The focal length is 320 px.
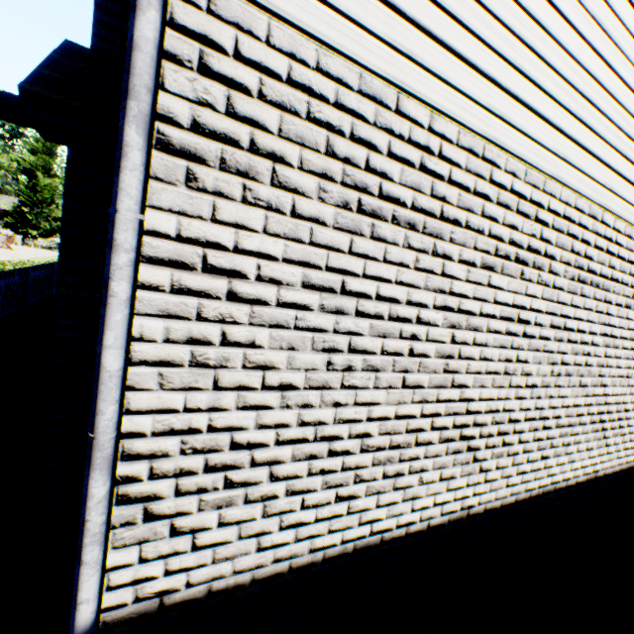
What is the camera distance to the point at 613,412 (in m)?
4.02

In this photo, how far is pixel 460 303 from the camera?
7.66 feet

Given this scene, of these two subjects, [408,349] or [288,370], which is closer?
[288,370]

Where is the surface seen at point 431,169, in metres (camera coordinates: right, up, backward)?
(0.72, 0.92, -1.98)

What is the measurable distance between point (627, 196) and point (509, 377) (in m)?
2.23

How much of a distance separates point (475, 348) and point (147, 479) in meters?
2.36

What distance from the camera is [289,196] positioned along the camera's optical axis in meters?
1.61

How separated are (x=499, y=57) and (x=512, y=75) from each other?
16 cm

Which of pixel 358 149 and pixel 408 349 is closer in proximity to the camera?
pixel 358 149

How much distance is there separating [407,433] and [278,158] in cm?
201

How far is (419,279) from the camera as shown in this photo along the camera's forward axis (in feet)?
6.93

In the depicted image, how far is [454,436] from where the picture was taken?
261cm

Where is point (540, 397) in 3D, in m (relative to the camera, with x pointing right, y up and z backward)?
(2.20, -0.79, -3.12)

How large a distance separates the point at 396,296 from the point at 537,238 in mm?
1503

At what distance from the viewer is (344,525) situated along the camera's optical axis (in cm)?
223

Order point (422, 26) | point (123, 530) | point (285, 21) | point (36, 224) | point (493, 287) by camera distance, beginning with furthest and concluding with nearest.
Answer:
1. point (36, 224)
2. point (493, 287)
3. point (422, 26)
4. point (123, 530)
5. point (285, 21)

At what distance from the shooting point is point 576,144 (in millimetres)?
2600

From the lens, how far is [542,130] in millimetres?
2381

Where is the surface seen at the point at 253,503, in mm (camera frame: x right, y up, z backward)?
(-375, -1095, -1859)

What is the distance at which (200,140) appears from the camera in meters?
1.38

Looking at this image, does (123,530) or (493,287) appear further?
(493,287)

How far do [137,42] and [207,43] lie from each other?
0.27 m

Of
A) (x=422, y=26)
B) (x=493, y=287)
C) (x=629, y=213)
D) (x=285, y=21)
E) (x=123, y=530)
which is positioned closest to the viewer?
(x=285, y=21)
